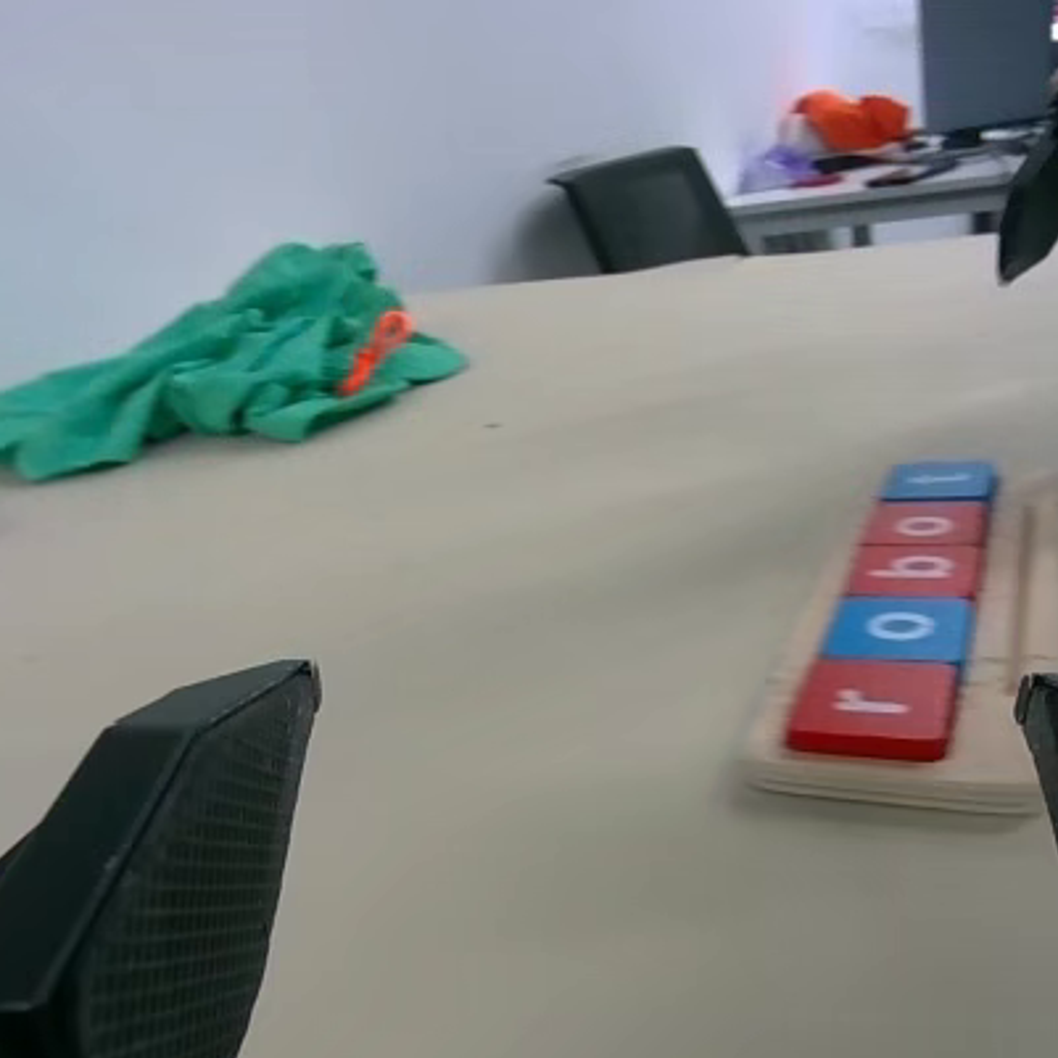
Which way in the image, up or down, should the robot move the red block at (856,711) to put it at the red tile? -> up
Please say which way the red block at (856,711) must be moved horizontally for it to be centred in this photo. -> left
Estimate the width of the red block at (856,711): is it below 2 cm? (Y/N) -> N
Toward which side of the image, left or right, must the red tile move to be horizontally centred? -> left
